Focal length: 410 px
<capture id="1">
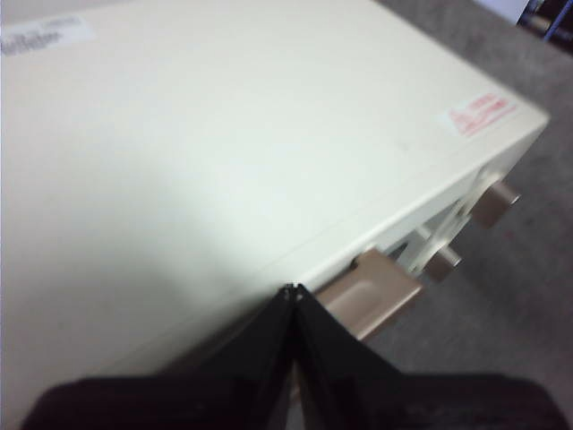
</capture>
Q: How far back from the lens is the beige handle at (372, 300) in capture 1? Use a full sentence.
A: The beige handle at (372, 300) in capture 1 is at a depth of 15.9 cm.
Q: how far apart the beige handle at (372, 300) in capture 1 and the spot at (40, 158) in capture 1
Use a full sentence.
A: The vector from the beige handle at (372, 300) in capture 1 to the spot at (40, 158) in capture 1 has a length of 14.7 cm.
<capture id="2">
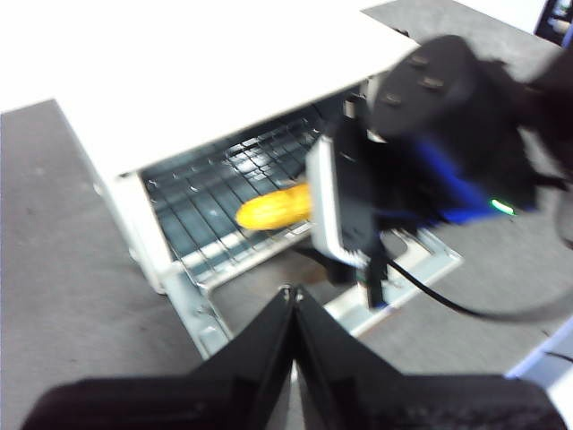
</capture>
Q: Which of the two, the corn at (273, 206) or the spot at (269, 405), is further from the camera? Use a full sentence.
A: Given the corn at (273, 206) and the spot at (269, 405), the farther one from the lens is the corn at (273, 206).
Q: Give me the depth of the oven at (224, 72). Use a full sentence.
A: The oven at (224, 72) appears at a camera distance of 39.9 cm.
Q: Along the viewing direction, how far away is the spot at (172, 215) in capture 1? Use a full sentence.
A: The range from the camera to the spot at (172, 215) in capture 1 is 15.9 cm.
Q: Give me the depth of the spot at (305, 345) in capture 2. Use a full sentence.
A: The distance from the camera to the spot at (305, 345) in capture 2 is 9.6 cm.
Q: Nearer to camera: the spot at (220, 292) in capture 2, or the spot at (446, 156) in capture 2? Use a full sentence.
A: Of the spot at (220, 292) in capture 2 and the spot at (446, 156) in capture 2, the shallower in depth is the spot at (446, 156) in capture 2.
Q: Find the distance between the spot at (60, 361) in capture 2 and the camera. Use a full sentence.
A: The photo places the spot at (60, 361) in capture 2 at a depth of 41.8 cm.
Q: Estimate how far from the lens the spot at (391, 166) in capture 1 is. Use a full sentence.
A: Measured from the camera, the spot at (391, 166) in capture 1 is 19.3 cm away.
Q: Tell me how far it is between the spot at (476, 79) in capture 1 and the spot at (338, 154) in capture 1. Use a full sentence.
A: The spot at (338, 154) in capture 1 lies at a distance from the spot at (476, 79) in capture 1 of about 11.9 cm.
